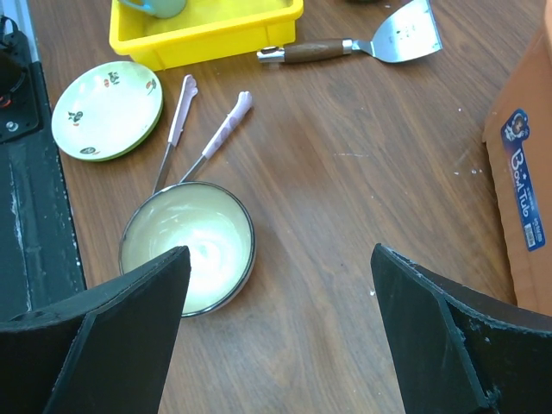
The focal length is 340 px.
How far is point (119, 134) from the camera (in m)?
0.438
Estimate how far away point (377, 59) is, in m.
0.442
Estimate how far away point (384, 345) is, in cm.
32.7
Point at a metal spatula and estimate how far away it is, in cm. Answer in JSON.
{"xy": [407, 36], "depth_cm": 42.2}
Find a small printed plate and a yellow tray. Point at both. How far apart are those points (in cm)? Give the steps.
Small printed plate: at (108, 111), depth ≈ 45.5 cm
Yellow tray: at (211, 29), depth ≈ 40.9 cm
Difference in the image plane ≈ 17.3 cm
Depth difference = 45.5 - 40.9 = 4.6 cm
Distance = √(difference in the image plane² + depth difference²) = √(17.3² + 4.6²) = 17.9 cm
